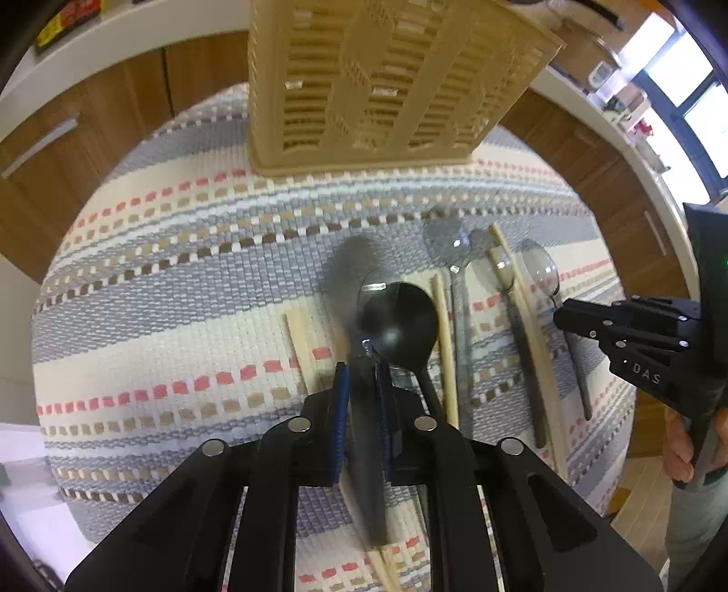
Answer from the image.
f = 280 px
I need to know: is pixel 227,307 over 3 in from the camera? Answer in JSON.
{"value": true}

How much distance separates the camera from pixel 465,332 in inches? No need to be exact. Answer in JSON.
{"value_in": 6}

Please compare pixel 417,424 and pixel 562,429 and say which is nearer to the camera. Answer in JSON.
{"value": "pixel 417,424"}

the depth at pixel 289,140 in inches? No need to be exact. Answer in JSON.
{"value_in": 6}

